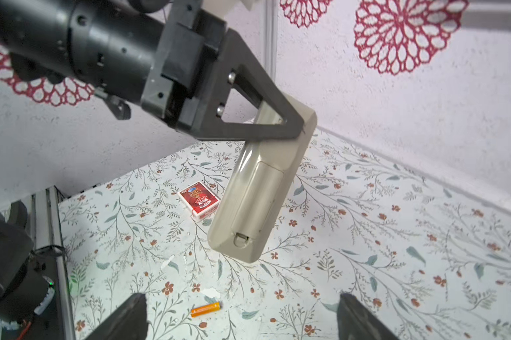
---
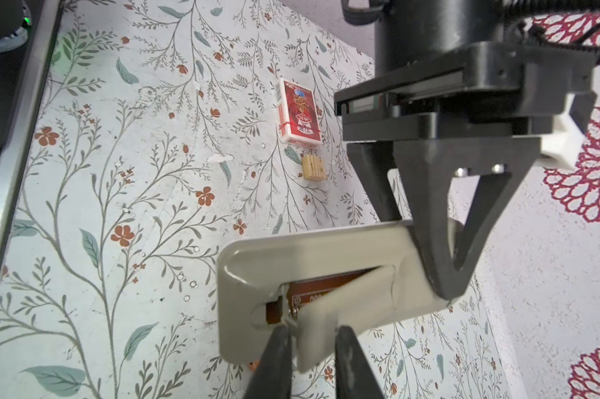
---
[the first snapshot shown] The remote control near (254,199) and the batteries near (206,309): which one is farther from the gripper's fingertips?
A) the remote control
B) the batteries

B)

